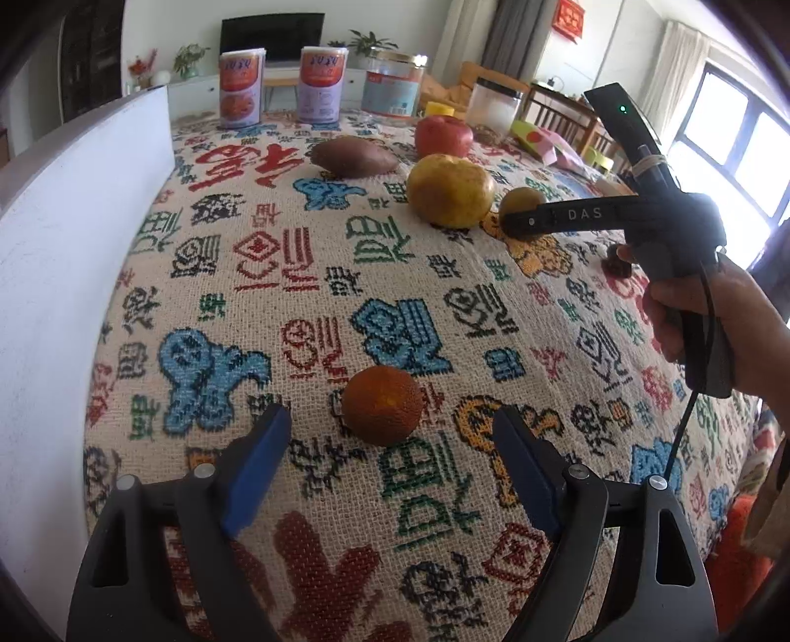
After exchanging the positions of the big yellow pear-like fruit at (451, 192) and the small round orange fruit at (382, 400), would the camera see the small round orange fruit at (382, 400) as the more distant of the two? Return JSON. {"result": "yes"}
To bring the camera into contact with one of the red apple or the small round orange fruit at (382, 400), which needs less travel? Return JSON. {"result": "the small round orange fruit"}
